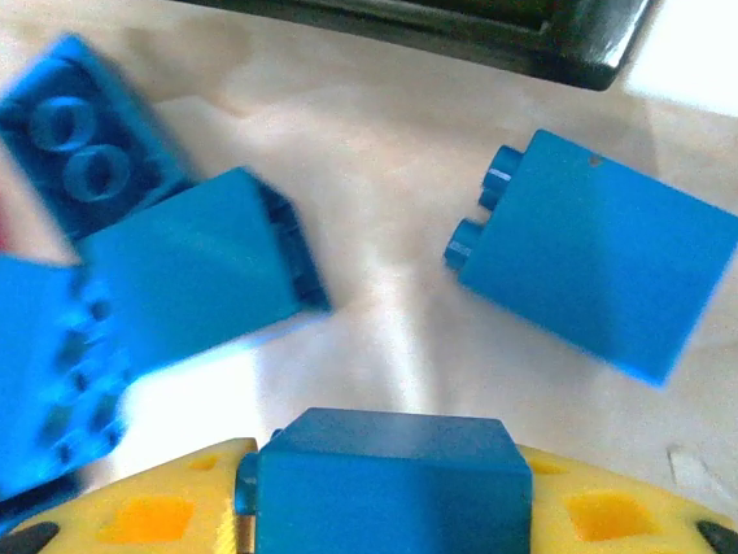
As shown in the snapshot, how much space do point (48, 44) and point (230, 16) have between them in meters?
0.057

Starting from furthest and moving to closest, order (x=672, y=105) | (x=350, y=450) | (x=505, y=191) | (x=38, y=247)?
1. (x=38, y=247)
2. (x=672, y=105)
3. (x=505, y=191)
4. (x=350, y=450)

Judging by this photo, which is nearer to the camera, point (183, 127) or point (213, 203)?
point (213, 203)

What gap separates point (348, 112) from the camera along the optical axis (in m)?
0.130

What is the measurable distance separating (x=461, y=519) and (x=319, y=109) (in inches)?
4.00

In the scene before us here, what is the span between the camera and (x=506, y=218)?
0.091m

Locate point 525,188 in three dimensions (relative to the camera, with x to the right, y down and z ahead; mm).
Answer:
(28, -16, 91)

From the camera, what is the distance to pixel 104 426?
0.122 metres

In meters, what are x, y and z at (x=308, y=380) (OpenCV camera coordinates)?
(-0.015, 0.026, 0.126)

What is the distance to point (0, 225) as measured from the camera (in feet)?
0.467

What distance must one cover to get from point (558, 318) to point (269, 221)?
56mm

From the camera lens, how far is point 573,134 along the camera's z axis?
0.121 m

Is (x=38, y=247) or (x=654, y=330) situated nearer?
(x=654, y=330)

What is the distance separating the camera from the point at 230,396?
0.422 feet

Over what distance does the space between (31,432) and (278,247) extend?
0.065m

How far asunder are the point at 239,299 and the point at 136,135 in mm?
49

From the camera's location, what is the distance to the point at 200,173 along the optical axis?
135mm

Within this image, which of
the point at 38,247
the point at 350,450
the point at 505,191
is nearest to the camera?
the point at 350,450

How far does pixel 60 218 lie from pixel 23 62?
0.066 metres

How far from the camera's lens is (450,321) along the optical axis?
0.399ft

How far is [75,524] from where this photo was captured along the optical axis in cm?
6.4

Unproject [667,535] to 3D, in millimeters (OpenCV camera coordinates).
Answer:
(36, 31, 62)

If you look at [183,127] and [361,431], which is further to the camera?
[183,127]
